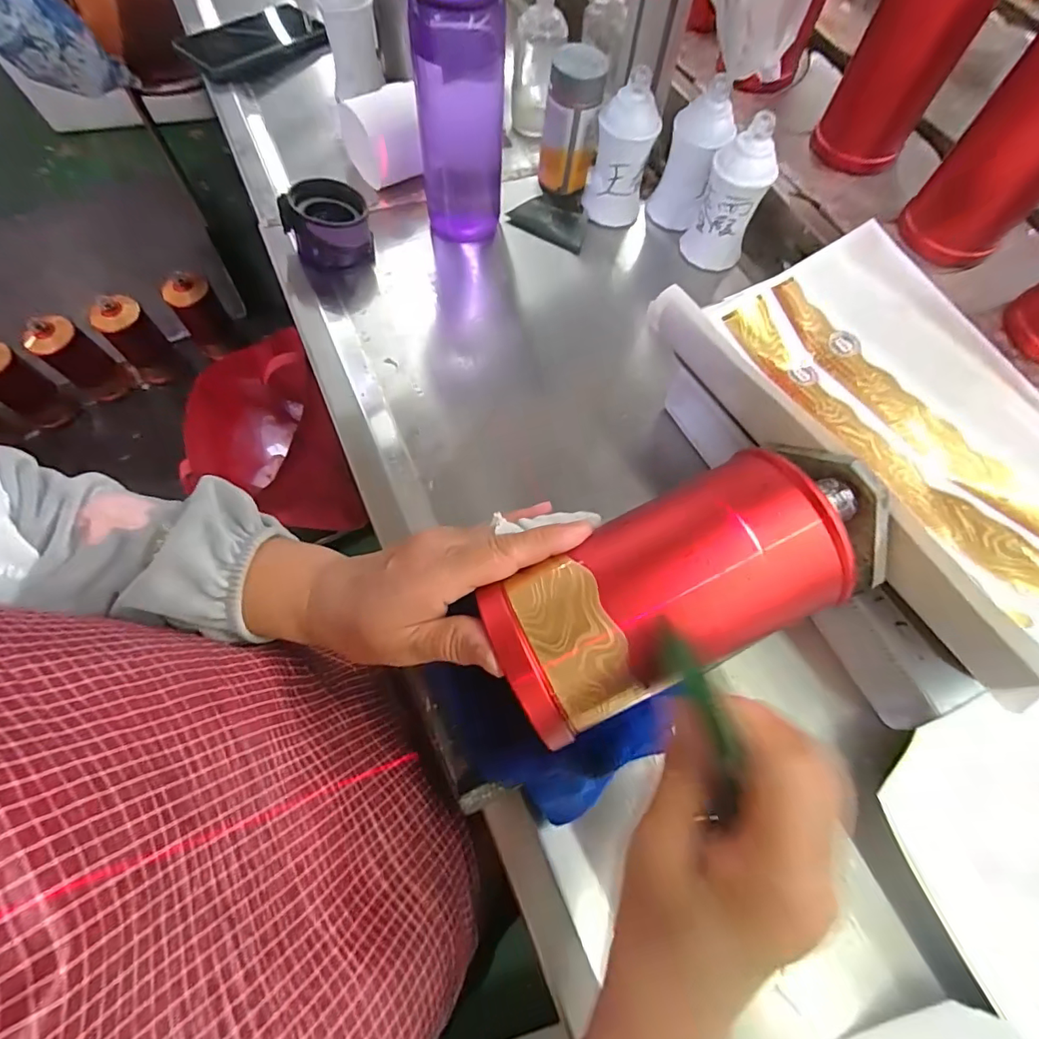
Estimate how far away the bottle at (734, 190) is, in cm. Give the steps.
Edges: (771, 111), (698, 268)
Real size ~ 15.7 cm
Size in the image = sqrt((771 - 698)**2 + (268 - 111)**2) = 173 px
Focal length ~ 500 px
Distance from the camera = focal length * real size / size in the image = 500 * 15.7 / 173 = 45.4 cm
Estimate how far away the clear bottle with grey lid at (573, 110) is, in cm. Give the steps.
Edges: (585, 43), (556, 196)
Real size ~ 15.2 cm
Size in the image = sqrt((585 - 556)**2 + (196 - 43)**2) = 156 px
Distance from the camera = focal length * real size / size in the image = 500 * 15.2 / 156 = 48.7 cm
